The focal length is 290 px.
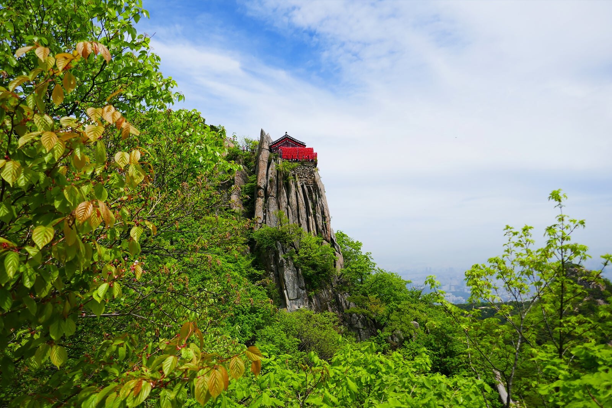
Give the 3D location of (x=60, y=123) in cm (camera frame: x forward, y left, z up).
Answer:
(223, 192, 63)

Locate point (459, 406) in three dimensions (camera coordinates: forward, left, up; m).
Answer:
(4.29, -2.30, -3.04)

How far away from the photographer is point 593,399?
3479mm

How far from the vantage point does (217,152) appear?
895 cm

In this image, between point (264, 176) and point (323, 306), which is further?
point (264, 176)

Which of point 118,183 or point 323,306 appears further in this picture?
point 323,306

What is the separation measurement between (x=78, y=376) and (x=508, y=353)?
14.0 metres

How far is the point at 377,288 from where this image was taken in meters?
30.7

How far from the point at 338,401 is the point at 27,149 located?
4936 millimetres

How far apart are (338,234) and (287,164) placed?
13267 millimetres

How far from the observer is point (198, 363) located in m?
2.23

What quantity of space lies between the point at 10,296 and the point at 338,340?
74.4 ft

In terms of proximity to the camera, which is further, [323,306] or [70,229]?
[323,306]

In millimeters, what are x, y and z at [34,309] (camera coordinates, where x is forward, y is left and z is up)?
(2133, 2023, -785)

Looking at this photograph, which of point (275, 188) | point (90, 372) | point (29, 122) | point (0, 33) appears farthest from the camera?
point (275, 188)

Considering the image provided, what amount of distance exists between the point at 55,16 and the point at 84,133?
6.56m

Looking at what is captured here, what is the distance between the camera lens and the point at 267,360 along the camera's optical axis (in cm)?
540

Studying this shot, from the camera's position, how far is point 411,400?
165 inches

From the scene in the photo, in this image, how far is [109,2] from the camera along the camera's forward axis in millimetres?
6043

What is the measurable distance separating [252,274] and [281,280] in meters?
2.96

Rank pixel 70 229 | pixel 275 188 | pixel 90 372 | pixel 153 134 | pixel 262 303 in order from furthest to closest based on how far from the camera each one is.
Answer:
1. pixel 275 188
2. pixel 262 303
3. pixel 153 134
4. pixel 90 372
5. pixel 70 229

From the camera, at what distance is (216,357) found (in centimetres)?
241

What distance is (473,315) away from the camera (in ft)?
38.6
